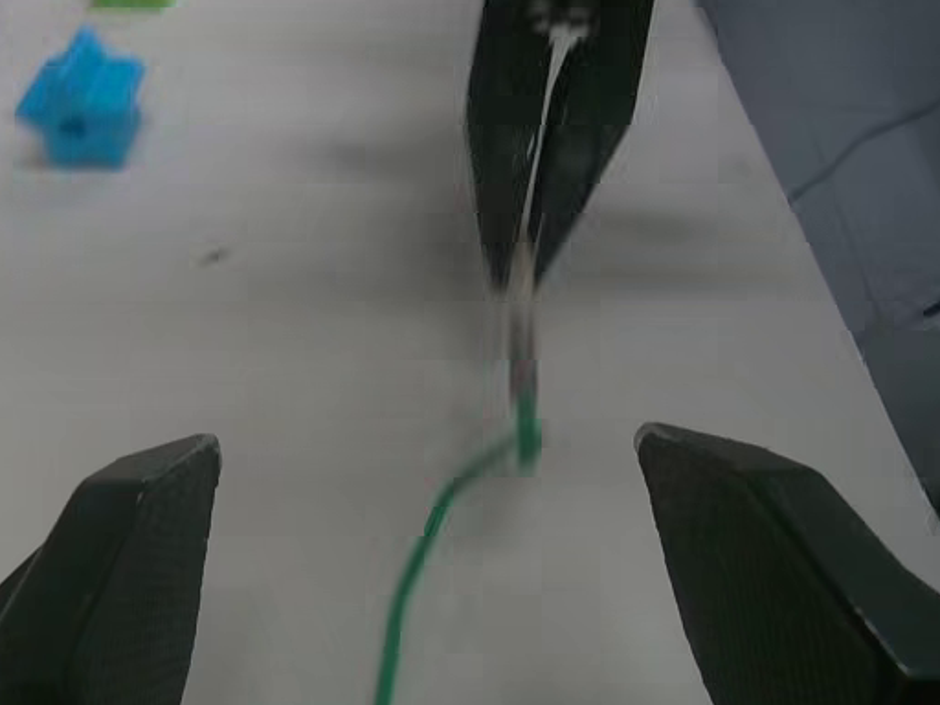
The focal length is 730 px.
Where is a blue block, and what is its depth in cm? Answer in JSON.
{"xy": [78, 103], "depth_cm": 20.7}
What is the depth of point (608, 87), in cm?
14.6
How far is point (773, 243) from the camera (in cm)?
20.0
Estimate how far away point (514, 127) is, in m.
0.147
